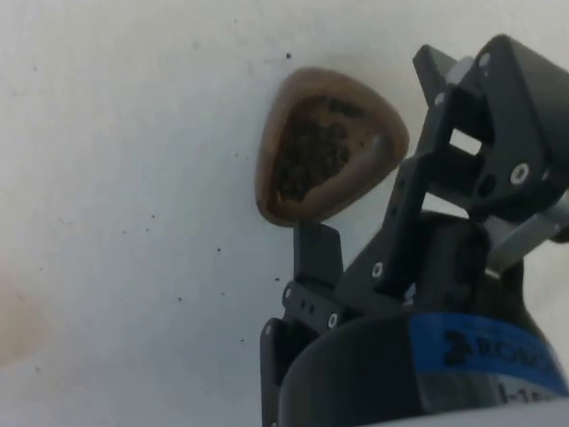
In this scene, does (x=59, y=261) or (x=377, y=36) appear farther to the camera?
(x=59, y=261)

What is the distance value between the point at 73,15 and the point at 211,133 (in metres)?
0.09

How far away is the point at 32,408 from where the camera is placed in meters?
0.45

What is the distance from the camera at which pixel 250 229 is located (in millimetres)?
361

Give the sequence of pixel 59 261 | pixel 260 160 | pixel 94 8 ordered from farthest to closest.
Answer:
1. pixel 59 261
2. pixel 260 160
3. pixel 94 8

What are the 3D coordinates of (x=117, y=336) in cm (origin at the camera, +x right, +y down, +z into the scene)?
(-11.6, 8.6, 41.1)

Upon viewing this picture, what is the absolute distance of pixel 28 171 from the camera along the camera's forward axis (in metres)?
0.34

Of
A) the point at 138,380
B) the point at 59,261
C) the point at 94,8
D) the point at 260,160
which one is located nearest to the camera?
the point at 94,8

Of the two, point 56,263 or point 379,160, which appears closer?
point 379,160

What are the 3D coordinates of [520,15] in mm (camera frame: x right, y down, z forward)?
(116, -97, 292)

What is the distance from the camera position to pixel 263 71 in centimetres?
30.6

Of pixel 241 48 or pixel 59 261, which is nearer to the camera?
pixel 241 48

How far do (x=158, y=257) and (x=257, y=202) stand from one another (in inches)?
3.19

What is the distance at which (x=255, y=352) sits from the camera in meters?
0.42

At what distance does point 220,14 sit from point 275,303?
19.1 centimetres

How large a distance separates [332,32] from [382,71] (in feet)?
0.11

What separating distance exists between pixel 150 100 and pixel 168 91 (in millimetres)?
12

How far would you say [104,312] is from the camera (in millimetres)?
398

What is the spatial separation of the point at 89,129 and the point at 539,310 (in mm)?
314

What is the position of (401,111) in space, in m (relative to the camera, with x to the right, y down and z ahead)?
(0.063, -0.055, 0.319)

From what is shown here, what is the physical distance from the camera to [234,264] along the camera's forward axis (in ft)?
1.23

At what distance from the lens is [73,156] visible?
33.2 cm

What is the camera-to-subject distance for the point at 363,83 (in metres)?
0.31
